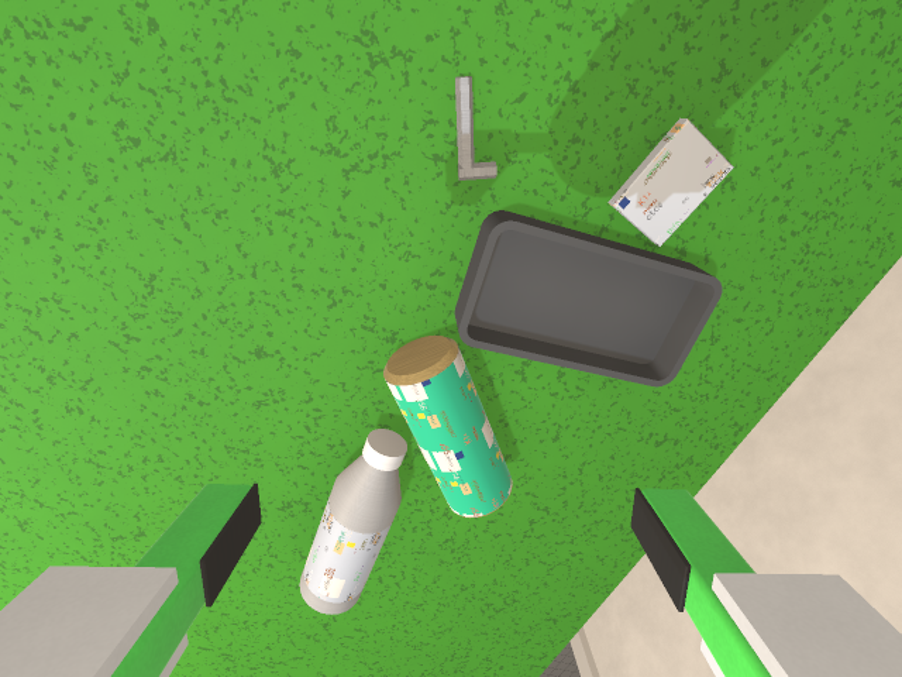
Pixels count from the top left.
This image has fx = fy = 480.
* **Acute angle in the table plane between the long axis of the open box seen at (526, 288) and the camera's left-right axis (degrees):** 16
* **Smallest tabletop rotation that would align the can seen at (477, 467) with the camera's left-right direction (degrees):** 70
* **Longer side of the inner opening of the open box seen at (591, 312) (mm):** 151
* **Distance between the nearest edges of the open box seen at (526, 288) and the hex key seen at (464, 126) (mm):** 21
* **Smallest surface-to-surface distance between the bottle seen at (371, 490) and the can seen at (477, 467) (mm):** 9
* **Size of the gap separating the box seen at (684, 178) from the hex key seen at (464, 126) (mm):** 76
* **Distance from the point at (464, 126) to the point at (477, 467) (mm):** 218
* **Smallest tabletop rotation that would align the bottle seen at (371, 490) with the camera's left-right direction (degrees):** 69
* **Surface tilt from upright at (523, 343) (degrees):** 2
